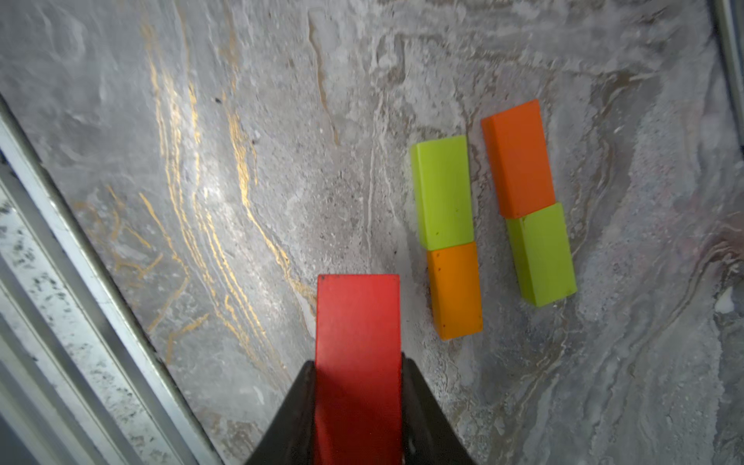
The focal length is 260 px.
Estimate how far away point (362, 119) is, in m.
0.15
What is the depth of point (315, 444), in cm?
7.3
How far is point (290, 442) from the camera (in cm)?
5.5
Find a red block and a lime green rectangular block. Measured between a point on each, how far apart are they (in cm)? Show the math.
Red block: pixel (357, 340), depth ≈ 7.8 cm
Lime green rectangular block: pixel (438, 157), depth ≈ 15.1 cm
Gap in the image plane ≈ 8.3 cm
Depth gap = 15.1 − 7.8 = 7.3 cm
Straight-line distance = √(gap in the image plane² + depth gap²) = √(8.3² + 7.3²) = 11.1 cm
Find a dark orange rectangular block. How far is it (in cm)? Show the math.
Location: (512, 130)
Edges: (509, 109), (531, 212)
Apparent size = √((531 − 509)² + (212 − 109)²) = 105 px
Actual size ≈ 6.0 cm
Distance from the camera = focal length × actual size / apparent size = 260 × 6.0 / 105 = 14.9 cm
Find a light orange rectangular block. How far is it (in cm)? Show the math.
Location: (453, 262)
Edges: (451, 247), (460, 336)
Apparent size = √((460 − 451)² + (336 − 247)²) = 89 px
Actual size ≈ 5.7 cm
Distance from the camera = focal length × actual size / apparent size = 260 × 5.7 / 89 = 16.7 cm
